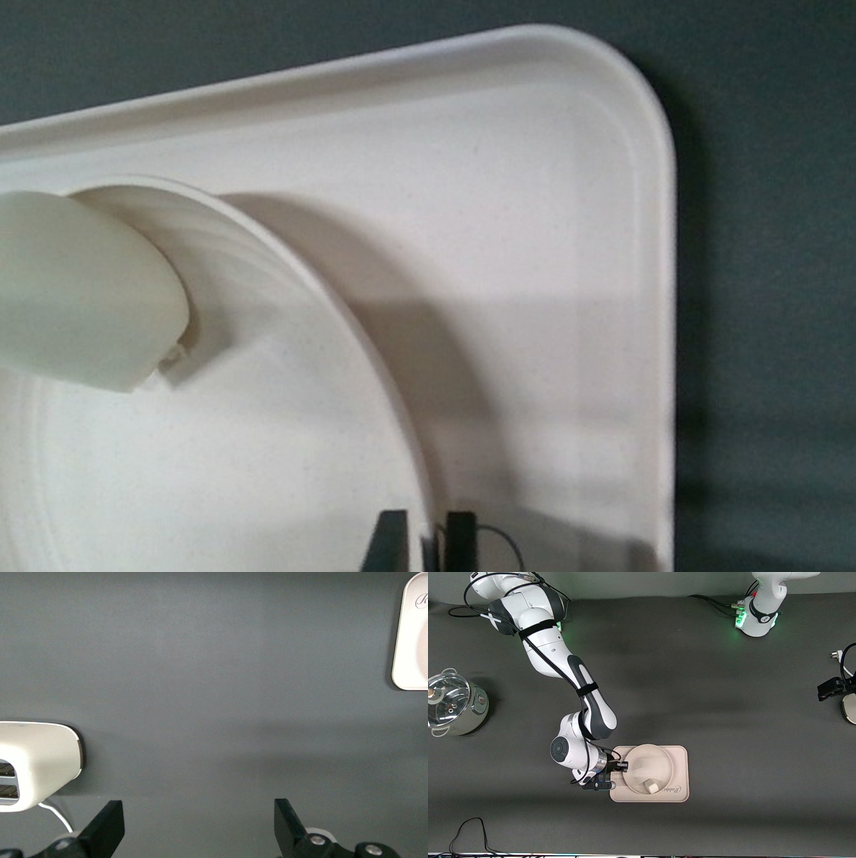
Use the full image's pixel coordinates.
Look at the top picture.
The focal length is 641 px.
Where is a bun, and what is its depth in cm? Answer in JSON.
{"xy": [54, 289], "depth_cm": 16.2}
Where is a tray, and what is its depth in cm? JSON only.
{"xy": [547, 264], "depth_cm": 15.4}
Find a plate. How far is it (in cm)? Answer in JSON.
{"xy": [121, 497], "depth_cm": 21.9}
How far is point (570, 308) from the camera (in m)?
0.152
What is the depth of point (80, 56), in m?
0.215
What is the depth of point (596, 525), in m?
0.154
